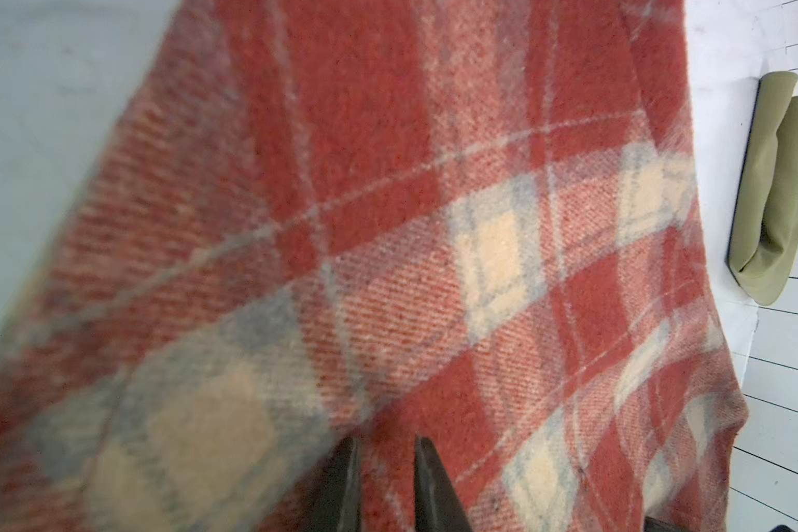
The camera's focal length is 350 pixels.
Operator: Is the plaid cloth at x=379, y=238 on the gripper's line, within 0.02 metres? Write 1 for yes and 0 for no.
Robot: 0
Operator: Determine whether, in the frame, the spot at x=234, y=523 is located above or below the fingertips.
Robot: The spot at x=234, y=523 appears below the fingertips in the frame.
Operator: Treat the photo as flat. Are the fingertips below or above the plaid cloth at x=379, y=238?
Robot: The fingertips appear below the plaid cloth at x=379, y=238 in the photo.
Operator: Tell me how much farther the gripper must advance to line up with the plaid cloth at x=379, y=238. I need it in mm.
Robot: About 20 millimetres, forward only.
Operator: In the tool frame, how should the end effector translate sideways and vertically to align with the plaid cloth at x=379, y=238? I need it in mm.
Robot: Move 1 millimetre right and 51 millimetres up.
